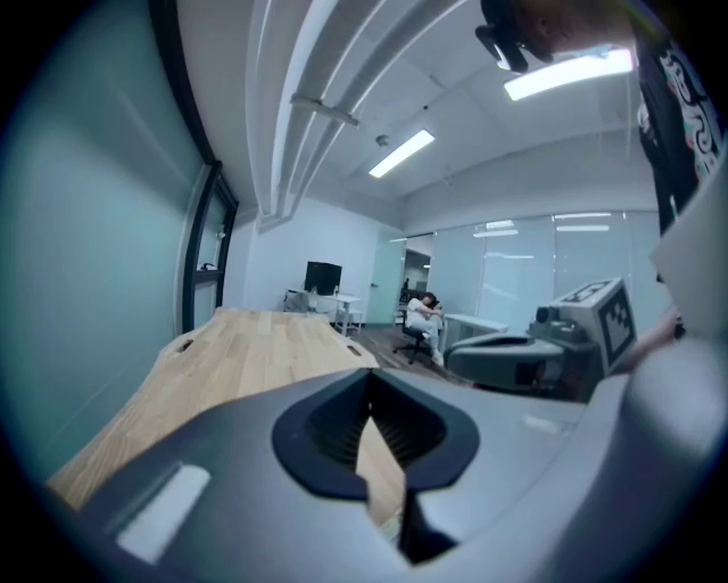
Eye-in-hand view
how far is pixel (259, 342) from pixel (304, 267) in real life approx 2.88 m
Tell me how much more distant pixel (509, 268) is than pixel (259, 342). Depth difference is 1.69 m.
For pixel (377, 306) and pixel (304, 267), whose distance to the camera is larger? That would be pixel (377, 306).
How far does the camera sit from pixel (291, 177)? The depth is 1.66 m.
